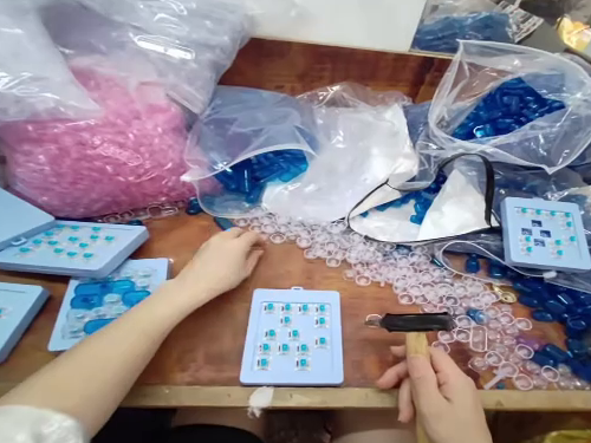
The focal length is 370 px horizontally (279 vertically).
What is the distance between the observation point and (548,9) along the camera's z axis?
4202mm

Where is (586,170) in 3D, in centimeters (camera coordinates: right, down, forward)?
(43.3, -10.1, 52.1)

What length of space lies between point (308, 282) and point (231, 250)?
0.380 feet

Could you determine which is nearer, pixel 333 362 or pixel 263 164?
pixel 333 362

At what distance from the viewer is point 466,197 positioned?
522 millimetres

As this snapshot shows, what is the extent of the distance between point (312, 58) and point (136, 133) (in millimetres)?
429

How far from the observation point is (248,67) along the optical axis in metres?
0.723

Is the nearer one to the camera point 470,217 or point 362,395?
point 362,395

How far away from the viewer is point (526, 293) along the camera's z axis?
452mm

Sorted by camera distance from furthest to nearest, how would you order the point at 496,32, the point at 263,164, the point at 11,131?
the point at 496,32 → the point at 263,164 → the point at 11,131

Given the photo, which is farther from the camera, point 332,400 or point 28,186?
point 28,186

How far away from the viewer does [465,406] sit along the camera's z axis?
11.45 inches

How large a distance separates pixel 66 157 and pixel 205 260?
22.0 cm

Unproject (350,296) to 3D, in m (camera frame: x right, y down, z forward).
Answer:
(0.068, 0.122, 0.448)

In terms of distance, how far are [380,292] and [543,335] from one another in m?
0.204

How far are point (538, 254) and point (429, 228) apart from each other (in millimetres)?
141

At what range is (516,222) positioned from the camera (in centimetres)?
47.3

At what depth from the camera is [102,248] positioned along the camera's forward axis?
443mm

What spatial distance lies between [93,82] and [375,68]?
468mm

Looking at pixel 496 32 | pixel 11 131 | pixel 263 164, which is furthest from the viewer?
pixel 496 32

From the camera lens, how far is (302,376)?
350 mm

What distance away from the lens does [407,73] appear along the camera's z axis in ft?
2.325

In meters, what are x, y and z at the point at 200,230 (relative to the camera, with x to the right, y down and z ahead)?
(-0.127, 0.017, 0.526)
